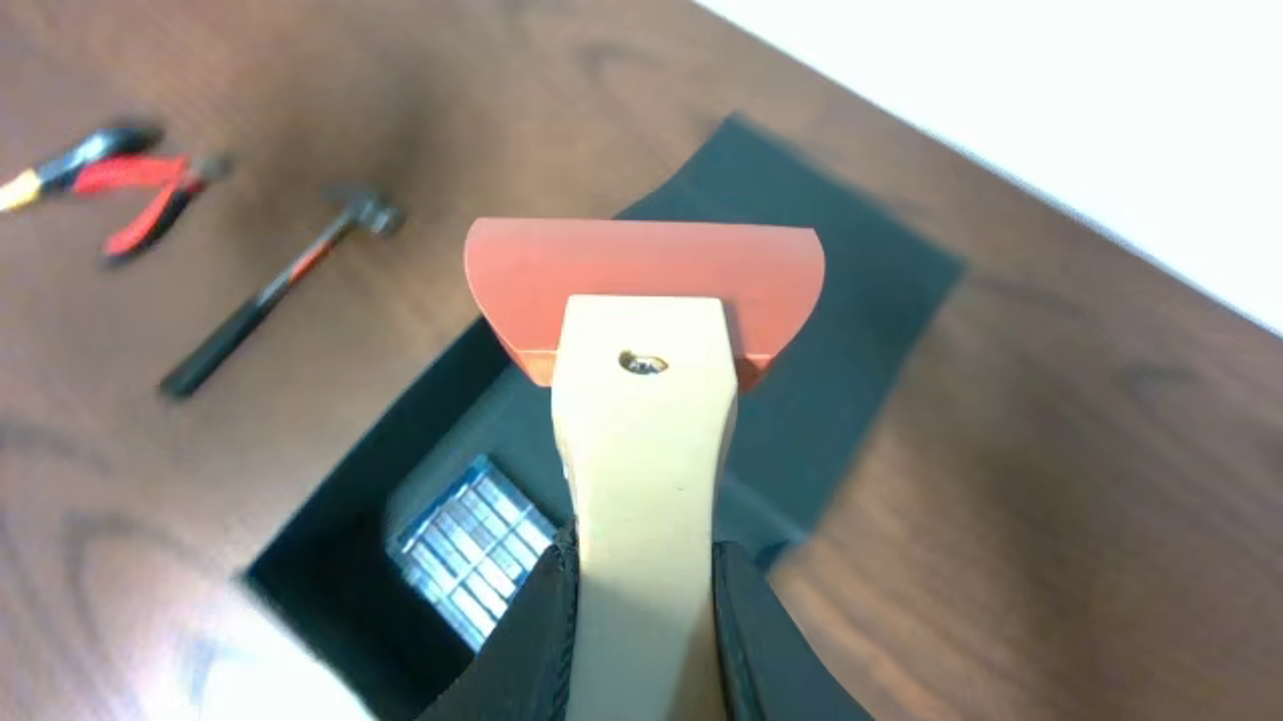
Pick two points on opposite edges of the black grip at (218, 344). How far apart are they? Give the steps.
Actual span ≈ 8.0 cm
Edges: (169, 394), (261, 302)
Apparent span = √((261 - 169)² + (394 - 302)²) = 130 px
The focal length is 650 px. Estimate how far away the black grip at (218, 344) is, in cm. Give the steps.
Distance from the camera = focal length · actual span / apparent span = 650 · 8.0 / 130 = 40.0 cm
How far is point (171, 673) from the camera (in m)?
0.360
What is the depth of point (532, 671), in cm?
6.1
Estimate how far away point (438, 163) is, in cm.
46.9
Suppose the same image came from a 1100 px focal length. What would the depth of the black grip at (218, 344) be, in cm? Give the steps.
Distance from the camera = focal length · actual span / apparent span = 1100 · 8.0 / 130 = 67.7 cm
